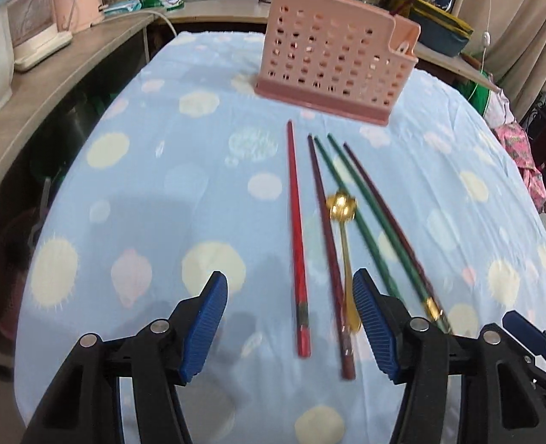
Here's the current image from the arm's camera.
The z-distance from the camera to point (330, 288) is 0.188 m.
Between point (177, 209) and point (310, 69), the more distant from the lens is point (310, 69).
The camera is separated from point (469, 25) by 0.658 m.
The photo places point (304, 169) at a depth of 0.246 m.
